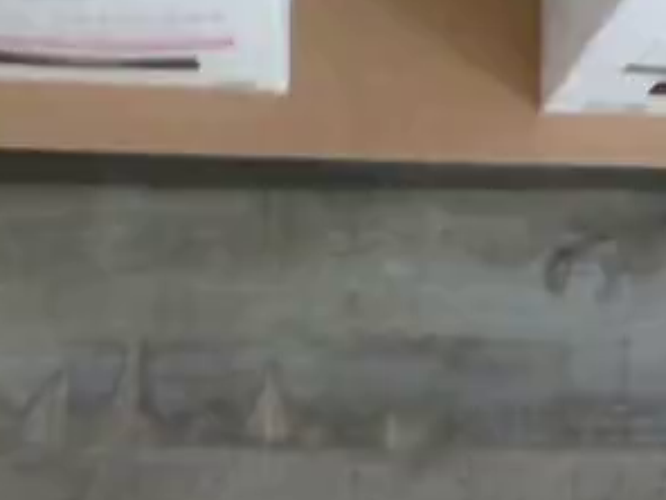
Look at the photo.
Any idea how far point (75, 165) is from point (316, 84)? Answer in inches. Roughly 4in in a straight line.
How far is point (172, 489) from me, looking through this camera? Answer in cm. Point (172, 489) sits about 48cm away.
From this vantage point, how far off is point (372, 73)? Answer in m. 0.43m.
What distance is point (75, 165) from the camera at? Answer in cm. It's 50cm away.
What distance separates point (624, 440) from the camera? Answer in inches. 19in from the camera.
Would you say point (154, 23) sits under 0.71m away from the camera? Yes.
